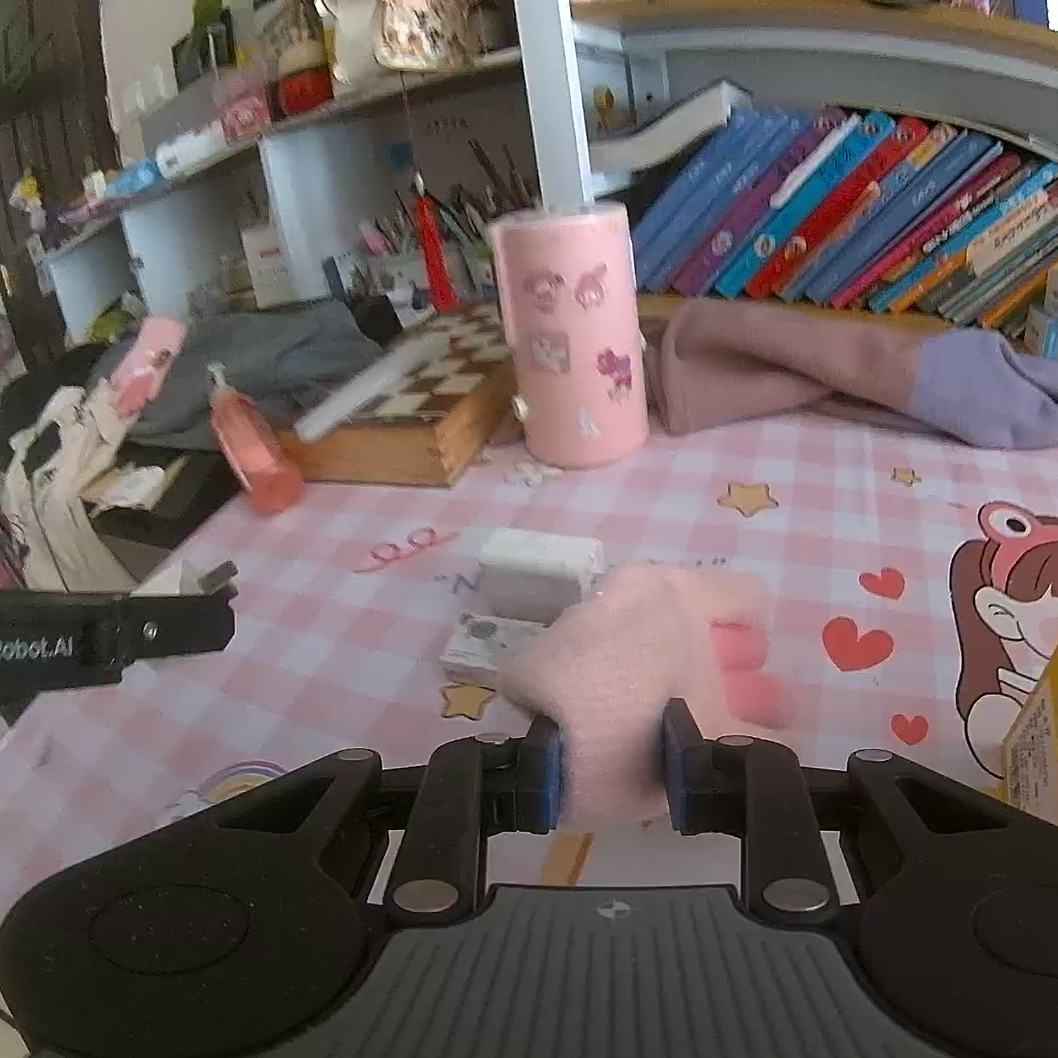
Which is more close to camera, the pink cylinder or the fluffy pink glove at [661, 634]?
The fluffy pink glove is in front.
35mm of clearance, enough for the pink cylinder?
no
